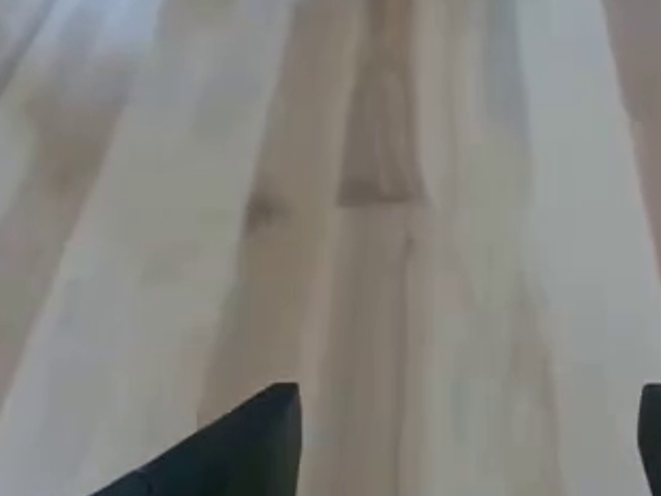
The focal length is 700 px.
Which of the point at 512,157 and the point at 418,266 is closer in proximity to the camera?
the point at 418,266

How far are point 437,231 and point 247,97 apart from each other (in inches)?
5.77

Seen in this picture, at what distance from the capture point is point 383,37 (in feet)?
1.264

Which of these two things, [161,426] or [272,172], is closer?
[161,426]

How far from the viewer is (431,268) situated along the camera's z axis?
0.279 meters

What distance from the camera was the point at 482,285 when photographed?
0.267 meters

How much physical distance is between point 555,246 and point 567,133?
0.214 feet

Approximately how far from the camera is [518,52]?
350 mm

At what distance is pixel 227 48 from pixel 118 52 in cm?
7.2

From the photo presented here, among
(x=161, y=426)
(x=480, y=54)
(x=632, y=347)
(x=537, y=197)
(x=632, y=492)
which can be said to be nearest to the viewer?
(x=632, y=492)

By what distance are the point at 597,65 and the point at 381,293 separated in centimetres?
16.2

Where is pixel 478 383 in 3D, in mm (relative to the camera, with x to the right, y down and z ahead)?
(53, 48, 241)

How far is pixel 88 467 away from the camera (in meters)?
0.262

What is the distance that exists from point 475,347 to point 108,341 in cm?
15.3

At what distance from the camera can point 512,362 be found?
0.243 metres

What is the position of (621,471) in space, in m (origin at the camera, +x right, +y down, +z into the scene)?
(0.093, 0.071, 0.209)

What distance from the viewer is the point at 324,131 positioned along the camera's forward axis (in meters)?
0.348

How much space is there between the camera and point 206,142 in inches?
14.34

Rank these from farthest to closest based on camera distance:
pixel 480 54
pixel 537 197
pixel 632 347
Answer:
pixel 480 54 > pixel 537 197 > pixel 632 347

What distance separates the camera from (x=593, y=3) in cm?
36.0

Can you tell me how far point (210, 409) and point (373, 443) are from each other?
0.065m

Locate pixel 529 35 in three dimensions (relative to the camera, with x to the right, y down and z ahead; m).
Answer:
(0.104, -0.110, 0.356)
